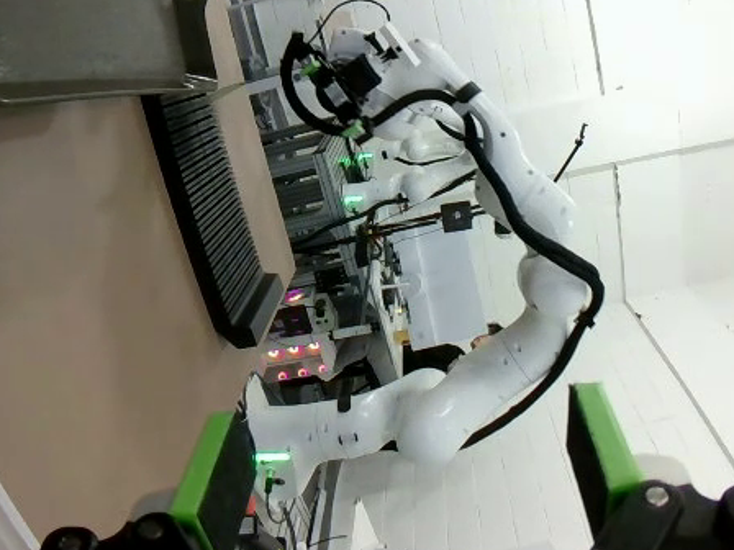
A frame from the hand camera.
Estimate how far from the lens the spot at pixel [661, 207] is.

4.26 m.

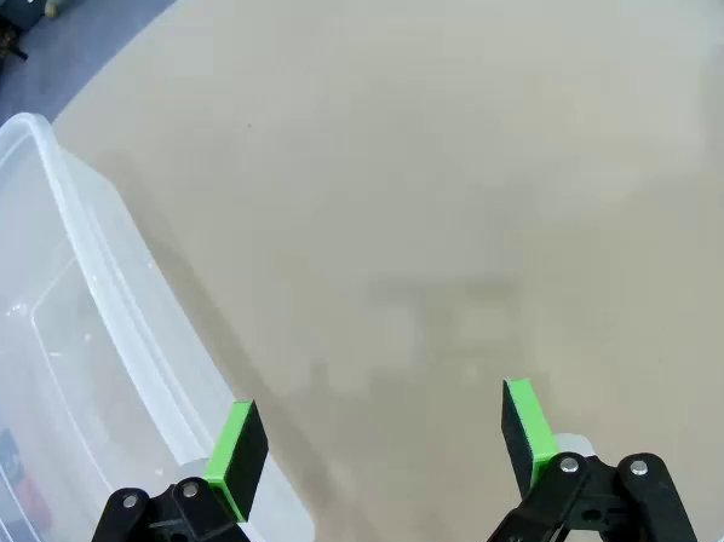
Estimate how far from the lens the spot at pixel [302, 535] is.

0.22 m.

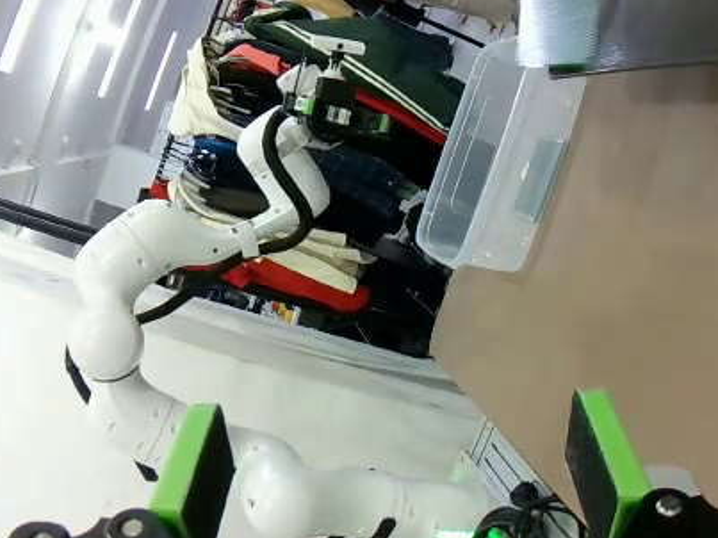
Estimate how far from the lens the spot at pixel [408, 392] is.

2.17 m.

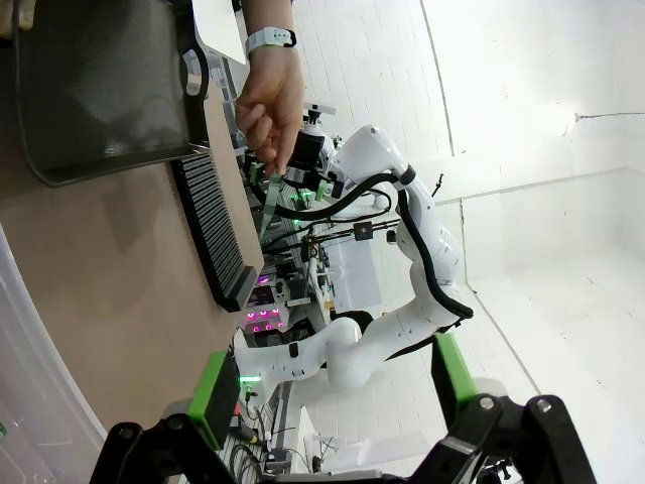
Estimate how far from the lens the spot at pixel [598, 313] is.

3.24 m.

